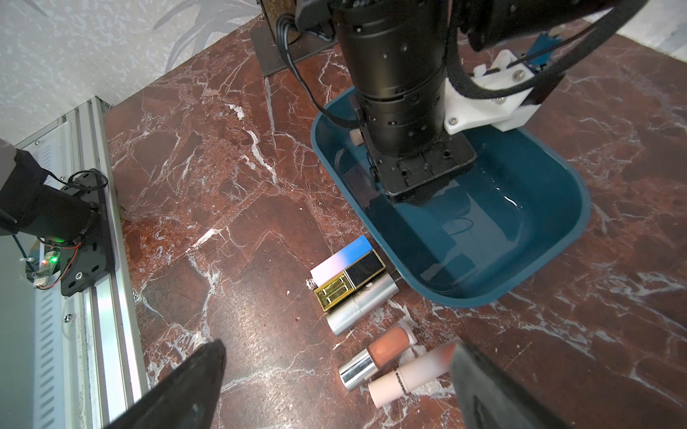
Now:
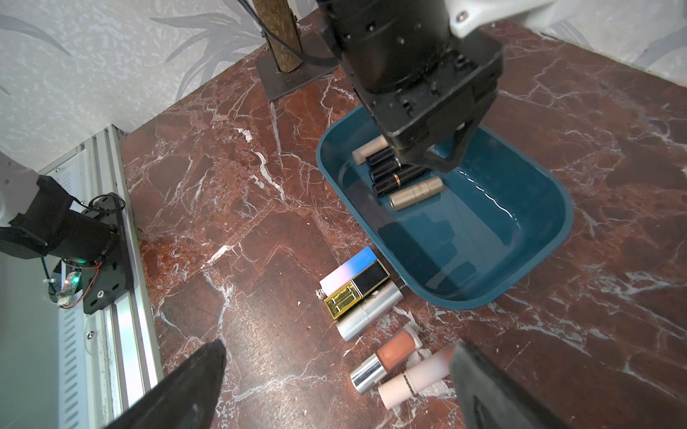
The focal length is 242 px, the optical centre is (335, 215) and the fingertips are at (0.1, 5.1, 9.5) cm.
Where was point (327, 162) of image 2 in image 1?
[323, 143]
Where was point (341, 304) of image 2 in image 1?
[333, 295]
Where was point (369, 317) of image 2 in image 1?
[361, 310]
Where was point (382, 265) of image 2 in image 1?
[378, 255]
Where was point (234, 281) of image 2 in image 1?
[220, 267]
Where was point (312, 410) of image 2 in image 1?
[298, 405]
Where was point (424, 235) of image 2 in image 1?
[423, 226]
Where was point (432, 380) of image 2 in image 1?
[426, 379]
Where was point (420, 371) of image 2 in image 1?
[413, 369]
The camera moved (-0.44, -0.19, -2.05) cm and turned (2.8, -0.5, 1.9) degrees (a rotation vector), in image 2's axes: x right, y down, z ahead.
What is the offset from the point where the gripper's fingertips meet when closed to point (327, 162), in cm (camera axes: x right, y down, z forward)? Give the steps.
In image 1: (323, 143)
Lens distortion: small
Corrected for the turn = (323, 143) rotated by (-2.8, 0.5, -1.9) degrees = (323, 156)
Shift in y = 156 - 162 = -6 px, too small to triangulate
Depth by eye: about 30.9 cm
Right of the camera: about -1.0 cm
Down from the camera: about -6.4 cm
From the fingertips = (right, down, depth) - fingertips = (-1.0, -6.4, 30.9) - (0.1, 5.1, 9.5) = (-1.1, -11.5, 21.4) cm
Is that point where the fingertips would close? no
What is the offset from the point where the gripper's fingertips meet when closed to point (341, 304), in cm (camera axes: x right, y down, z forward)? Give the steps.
In image 1: (333, 295)
Lens distortion: small
Corrected for the turn = (333, 295) rotated by (-2.8, 0.5, -1.9) degrees = (338, 308)
Shift in y = 308 - 304 = 4 px, too small to triangulate
Depth by eye: about 25.9 cm
Right of the camera: about 0.7 cm
Down from the camera: about 8.8 cm
From the fingertips = (right, down, depth) - fingertips = (0.7, 8.8, 25.9) - (0.1, 5.1, 9.5) = (0.6, 3.7, 16.4) cm
Is that point where the fingertips would close? no
